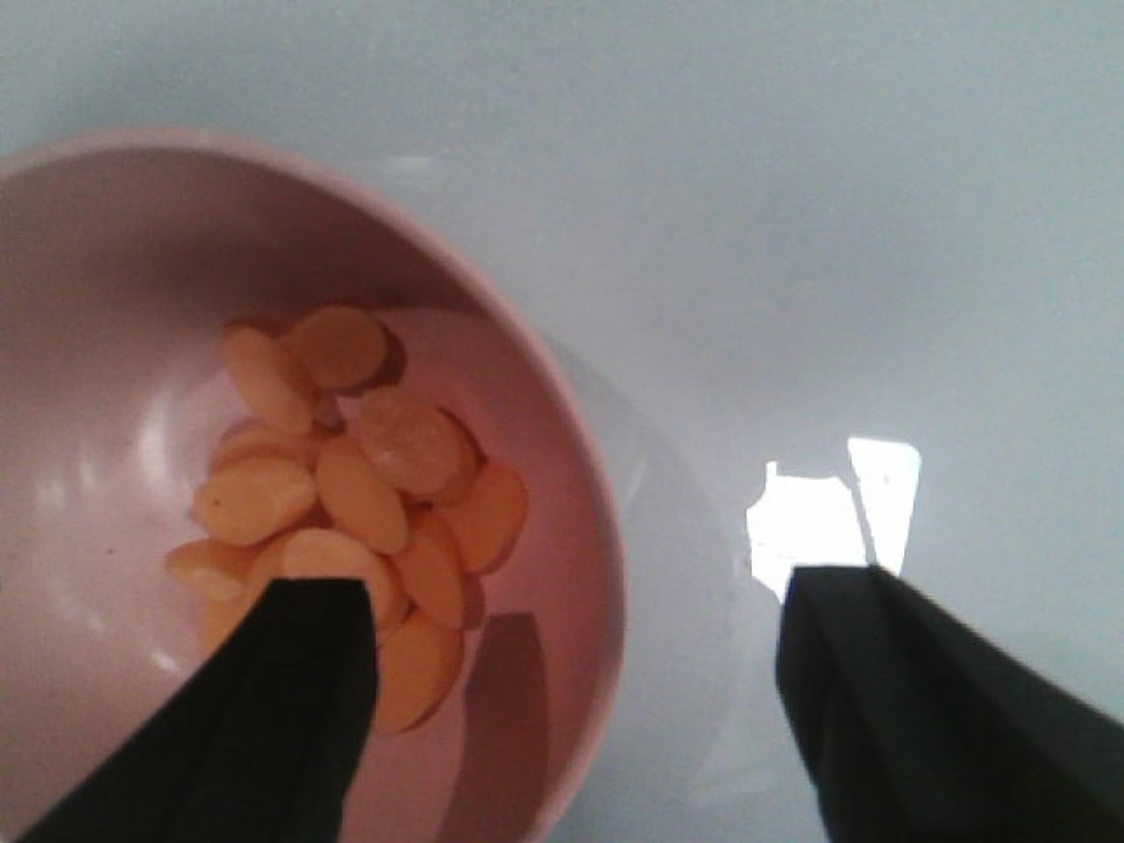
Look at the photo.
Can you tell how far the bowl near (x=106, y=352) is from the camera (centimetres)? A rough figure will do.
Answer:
17 cm.
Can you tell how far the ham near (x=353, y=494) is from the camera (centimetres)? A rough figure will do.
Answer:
18 cm.
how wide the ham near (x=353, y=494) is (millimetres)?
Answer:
13 mm.
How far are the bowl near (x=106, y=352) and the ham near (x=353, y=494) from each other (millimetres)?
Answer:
55 mm.
